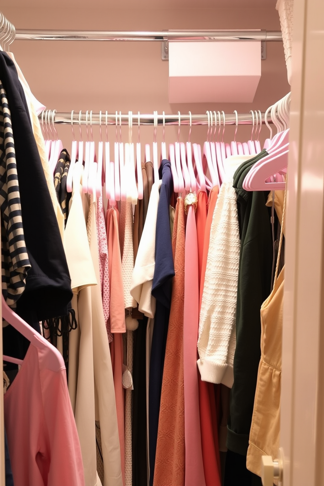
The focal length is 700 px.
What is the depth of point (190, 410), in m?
1.766
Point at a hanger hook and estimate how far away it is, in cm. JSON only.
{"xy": [267, 121], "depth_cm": 189.8}
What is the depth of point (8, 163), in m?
1.315
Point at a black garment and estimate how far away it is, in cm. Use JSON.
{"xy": [248, 307], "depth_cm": 165.3}
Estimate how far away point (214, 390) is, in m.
1.852
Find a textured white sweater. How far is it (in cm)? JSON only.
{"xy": [220, 285], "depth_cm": 173.1}
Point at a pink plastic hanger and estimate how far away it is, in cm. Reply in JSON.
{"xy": [122, 163], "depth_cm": 199.6}
